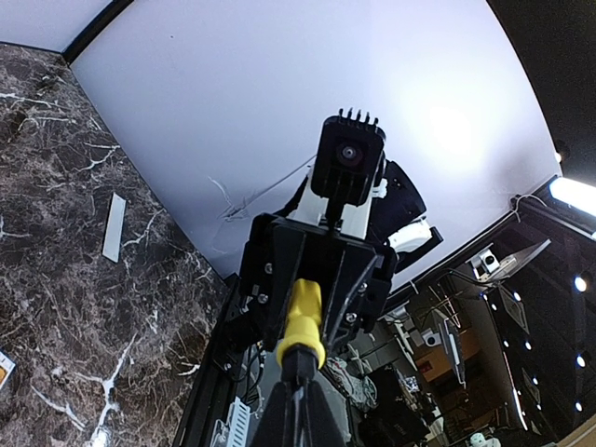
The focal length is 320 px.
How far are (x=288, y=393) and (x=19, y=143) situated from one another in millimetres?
509

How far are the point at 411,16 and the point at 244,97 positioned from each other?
434 mm

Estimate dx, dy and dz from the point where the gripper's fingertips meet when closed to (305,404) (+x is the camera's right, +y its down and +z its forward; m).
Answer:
(0.002, -0.002, -0.010)

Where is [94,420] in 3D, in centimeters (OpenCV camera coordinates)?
(-20.9, 20.9, 25.2)

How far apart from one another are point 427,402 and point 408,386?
25.96 inches

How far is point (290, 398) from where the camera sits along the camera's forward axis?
8.1cm

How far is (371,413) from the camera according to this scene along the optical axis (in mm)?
3059

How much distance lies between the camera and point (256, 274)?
0.23 m

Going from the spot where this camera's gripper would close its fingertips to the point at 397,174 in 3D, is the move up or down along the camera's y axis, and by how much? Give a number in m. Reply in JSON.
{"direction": "up", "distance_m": 0.098}

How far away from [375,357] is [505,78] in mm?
3953

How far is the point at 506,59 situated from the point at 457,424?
4681 millimetres

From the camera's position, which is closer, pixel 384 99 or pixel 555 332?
pixel 384 99

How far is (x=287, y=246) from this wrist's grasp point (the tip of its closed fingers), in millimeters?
97

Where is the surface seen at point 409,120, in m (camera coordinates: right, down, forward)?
(0.270, -0.237, 0.667)

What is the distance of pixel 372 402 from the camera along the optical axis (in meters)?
3.16

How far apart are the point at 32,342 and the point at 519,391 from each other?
5.57 meters

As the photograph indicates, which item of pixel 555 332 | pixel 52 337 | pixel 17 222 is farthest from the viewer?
pixel 555 332

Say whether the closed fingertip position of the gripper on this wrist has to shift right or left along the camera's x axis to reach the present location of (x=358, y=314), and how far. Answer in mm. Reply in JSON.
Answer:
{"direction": "right", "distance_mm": 43}

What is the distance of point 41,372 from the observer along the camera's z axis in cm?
23.1

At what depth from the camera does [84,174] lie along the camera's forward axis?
465 millimetres

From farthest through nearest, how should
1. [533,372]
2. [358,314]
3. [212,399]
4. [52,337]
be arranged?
[533,372]
[212,399]
[52,337]
[358,314]

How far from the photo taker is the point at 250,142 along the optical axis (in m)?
0.69

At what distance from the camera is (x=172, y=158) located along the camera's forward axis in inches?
27.82

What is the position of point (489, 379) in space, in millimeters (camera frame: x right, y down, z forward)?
(3027, 2351, 3819)

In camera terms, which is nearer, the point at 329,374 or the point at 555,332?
the point at 329,374

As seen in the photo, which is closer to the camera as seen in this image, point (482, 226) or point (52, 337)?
point (52, 337)

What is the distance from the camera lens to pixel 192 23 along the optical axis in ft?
2.01
